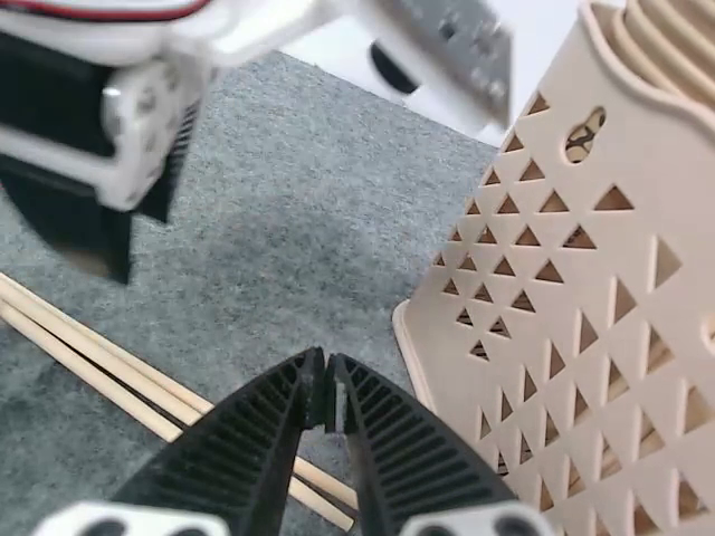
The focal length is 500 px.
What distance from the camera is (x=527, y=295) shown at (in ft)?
0.562

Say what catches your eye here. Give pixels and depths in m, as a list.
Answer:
- basket wall (559, 314): 0.158 m
- chopsticks (102, 362): 0.193 m

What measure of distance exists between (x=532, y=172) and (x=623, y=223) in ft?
0.137

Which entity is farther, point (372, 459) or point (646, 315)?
point (646, 315)

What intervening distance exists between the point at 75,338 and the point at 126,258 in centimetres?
7.0

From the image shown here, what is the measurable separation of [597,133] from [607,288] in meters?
0.045

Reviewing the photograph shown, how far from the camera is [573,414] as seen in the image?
15.2 cm

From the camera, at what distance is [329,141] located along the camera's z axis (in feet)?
1.148

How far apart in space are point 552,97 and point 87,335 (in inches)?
7.51

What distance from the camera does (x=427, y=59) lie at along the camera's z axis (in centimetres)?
9.4

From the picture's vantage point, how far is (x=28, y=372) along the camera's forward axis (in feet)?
0.601

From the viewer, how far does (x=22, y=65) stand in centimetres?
9.5

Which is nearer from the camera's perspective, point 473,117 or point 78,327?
point 473,117

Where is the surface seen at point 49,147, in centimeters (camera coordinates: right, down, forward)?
(-6.9, -2.6, 10.9)

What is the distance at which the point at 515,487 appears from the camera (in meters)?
0.175

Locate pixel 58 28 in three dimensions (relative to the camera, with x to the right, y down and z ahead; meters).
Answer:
(-0.057, -0.044, 0.092)

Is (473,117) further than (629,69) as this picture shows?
No

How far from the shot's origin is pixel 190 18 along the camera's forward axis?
0.323 feet
